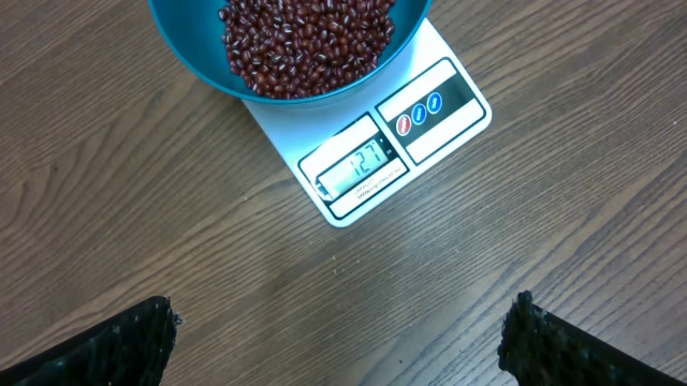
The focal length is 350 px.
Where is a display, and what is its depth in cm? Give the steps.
Position in the image: (356, 166)
Endpoints: (326, 188), (381, 149)
Size in pixels = √((381 − 326)² + (188 − 149)²) = 67 px
True size ≈ 5.2 cm
Depth = focal length × true size ÷ size in pixels = 350 × 5.2 ÷ 67 = 27.2 cm
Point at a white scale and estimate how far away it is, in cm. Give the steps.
Position in the image: (361, 140)
Endpoints: (290, 168), (453, 54)
Size in pixels = √((453 − 290)² + (168 − 54)²) = 199 px
True size ≈ 15.2 cm
Depth = focal length × true size ÷ size in pixels = 350 × 15.2 ÷ 199 = 26.7 cm
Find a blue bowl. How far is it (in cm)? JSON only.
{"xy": [189, 23], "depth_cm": 22.4}
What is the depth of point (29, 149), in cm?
30.6
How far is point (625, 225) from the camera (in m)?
0.269
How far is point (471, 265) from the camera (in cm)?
27.5
